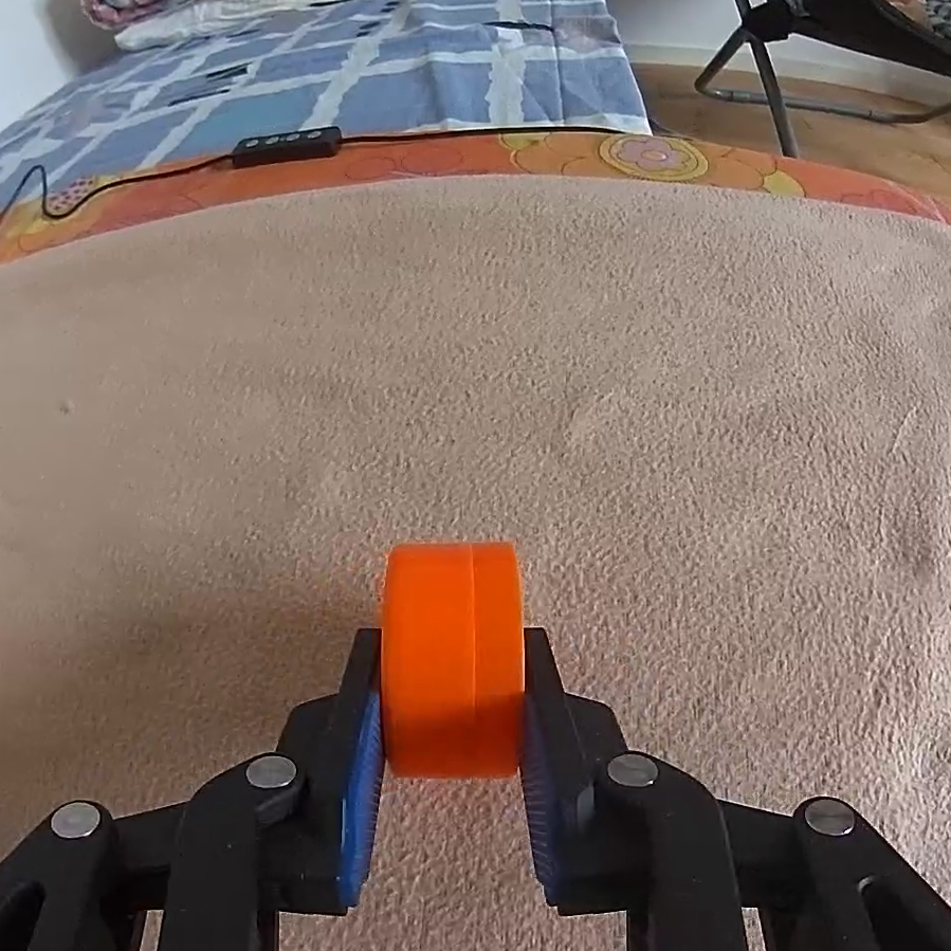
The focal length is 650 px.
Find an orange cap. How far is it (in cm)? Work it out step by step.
Pixel: (450, 600)
Edges: (452, 544), (452, 776)
Size in the image = 776 - 544 = 232 px
Real size: about 4.1 cm
Distance from the camera = focal length * real size / size in the image = 650 * 4.1 / 232 = 11.5 cm
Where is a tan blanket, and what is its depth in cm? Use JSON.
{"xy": [802, 480], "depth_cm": 15.9}
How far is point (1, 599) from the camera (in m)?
0.162
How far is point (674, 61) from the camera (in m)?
1.205
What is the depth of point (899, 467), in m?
0.158
